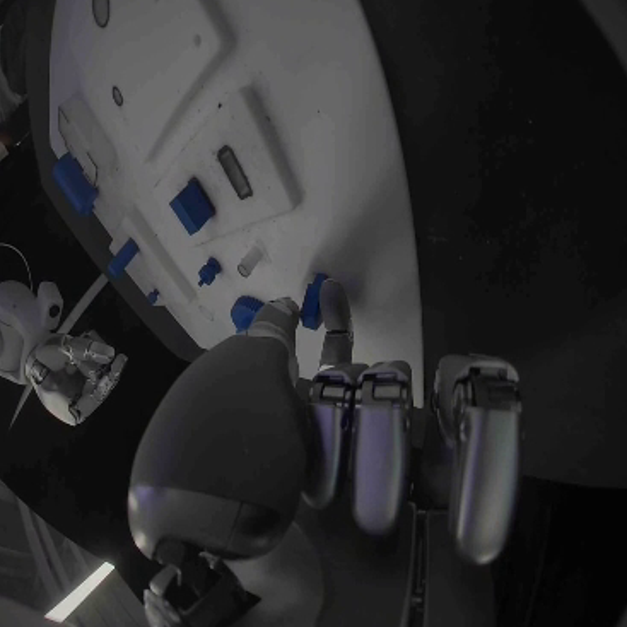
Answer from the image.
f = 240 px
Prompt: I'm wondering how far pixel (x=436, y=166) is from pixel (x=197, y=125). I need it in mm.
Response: I'd say 128 mm.

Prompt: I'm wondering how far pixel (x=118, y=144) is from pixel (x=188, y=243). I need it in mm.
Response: I'd say 105 mm.

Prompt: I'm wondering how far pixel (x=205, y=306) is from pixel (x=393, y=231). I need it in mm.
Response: I'd say 236 mm.

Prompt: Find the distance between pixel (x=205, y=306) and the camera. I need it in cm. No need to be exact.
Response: That's 27 cm.

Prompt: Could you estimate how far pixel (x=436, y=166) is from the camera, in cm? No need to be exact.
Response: Somewhere near 8 cm.

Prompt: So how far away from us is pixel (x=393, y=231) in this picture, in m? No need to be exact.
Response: The depth is 0.11 m.

